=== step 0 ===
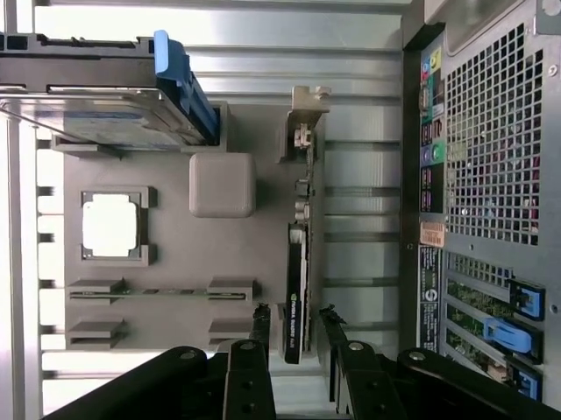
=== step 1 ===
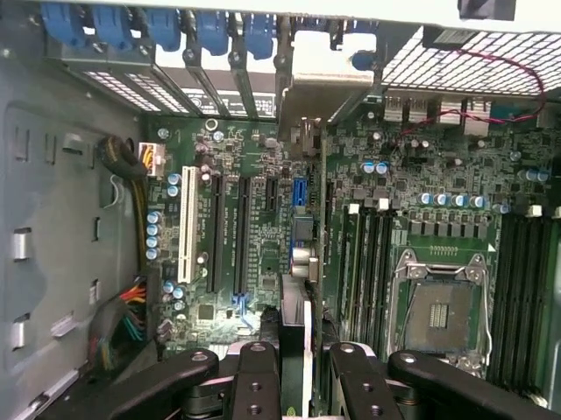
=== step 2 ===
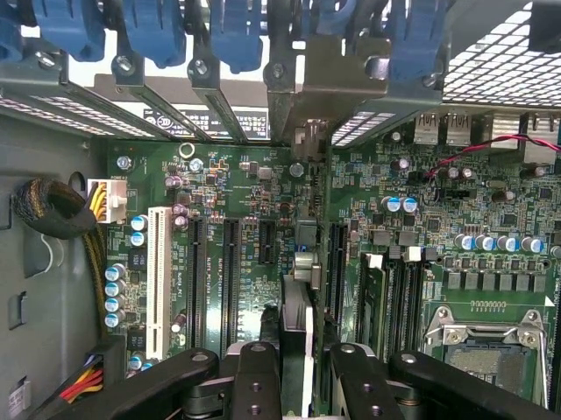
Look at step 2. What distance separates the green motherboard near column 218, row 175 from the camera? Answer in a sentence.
Seen from the camera, the green motherboard near column 218, row 175 lies at a depth of 201 millimeters.
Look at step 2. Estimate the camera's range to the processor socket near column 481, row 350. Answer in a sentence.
From the lens, the processor socket near column 481, row 350 is about 208 millimeters away.
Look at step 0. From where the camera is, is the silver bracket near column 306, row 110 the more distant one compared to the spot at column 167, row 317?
no
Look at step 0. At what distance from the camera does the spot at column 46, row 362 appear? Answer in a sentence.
The spot at column 46, row 362 appears at a camera distance of 296 millimeters.
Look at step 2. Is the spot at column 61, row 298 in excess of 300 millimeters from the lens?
no
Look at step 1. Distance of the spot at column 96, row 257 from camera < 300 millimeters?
yes
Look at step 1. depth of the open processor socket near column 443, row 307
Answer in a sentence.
The depth at the open processor socket near column 443, row 307 is 269 millimeters.
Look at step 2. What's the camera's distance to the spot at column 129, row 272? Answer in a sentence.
The camera is separated from the spot at column 129, row 272 by 201 millimeters.
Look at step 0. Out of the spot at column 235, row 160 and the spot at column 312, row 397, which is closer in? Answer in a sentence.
In the comparison between the spot at column 235, row 160 and the spot at column 312, row 397, the closer to the camera is the spot at column 235, row 160.
